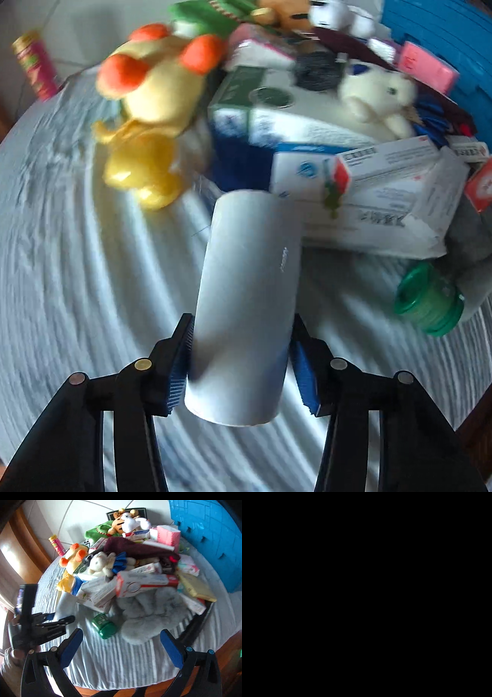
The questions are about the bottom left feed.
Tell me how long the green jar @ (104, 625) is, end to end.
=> Roughly 5.0 cm.
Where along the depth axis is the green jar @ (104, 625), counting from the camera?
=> Roughly 17.0 cm.
